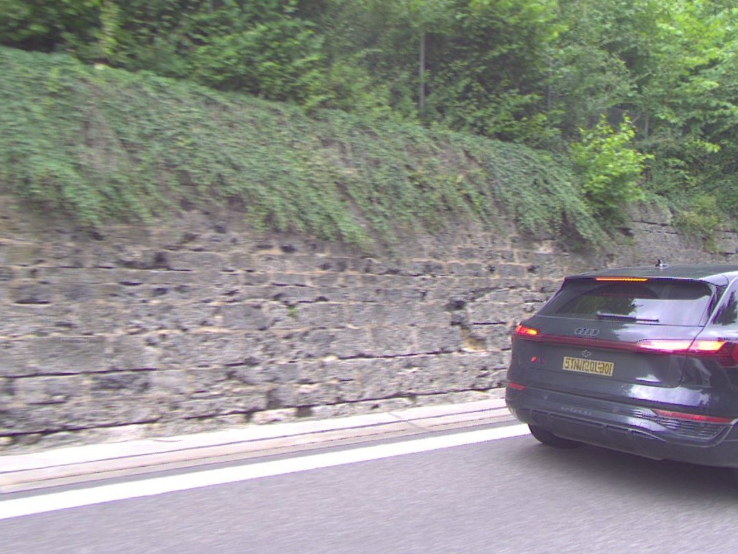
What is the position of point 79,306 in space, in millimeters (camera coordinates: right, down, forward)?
(-2461, 249, 5426)

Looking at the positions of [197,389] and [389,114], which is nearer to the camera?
[197,389]

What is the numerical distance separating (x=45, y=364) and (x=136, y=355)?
768 mm

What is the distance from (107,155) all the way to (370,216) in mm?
3024

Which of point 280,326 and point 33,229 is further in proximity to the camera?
point 280,326

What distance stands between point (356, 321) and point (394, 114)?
277cm

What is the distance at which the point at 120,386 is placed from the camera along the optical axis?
5.45m

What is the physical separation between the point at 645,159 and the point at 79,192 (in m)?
9.90

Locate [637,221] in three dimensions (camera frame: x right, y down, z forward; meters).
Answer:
(4.16, -0.85, 11.34)

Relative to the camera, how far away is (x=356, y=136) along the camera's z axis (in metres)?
7.76

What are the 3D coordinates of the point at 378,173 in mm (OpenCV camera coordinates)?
(81, -1147, 7833)

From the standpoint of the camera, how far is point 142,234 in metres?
5.91

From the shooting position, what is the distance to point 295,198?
7027mm

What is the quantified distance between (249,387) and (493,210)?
4371 millimetres

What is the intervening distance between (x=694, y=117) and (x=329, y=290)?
30.0ft

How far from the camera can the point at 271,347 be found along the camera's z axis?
6517mm

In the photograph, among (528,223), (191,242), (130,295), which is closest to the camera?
(130,295)

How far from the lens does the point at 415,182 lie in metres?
8.31

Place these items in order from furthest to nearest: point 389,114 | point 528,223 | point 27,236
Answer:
point 528,223, point 389,114, point 27,236

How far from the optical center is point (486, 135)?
9371mm

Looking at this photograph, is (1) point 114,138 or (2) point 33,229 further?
(1) point 114,138

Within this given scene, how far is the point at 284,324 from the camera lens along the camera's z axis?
6612 mm

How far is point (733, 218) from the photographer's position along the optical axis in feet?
44.5
